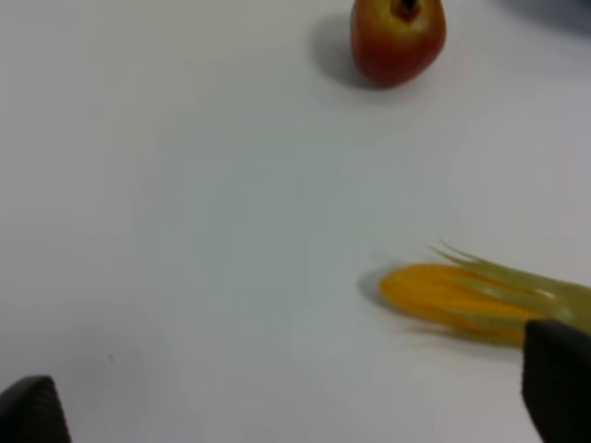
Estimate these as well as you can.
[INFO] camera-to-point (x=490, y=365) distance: 38 cm
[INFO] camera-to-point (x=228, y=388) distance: 38 cm
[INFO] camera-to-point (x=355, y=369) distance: 38 cm
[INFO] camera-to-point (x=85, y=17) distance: 53 cm
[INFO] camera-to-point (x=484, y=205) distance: 44 cm
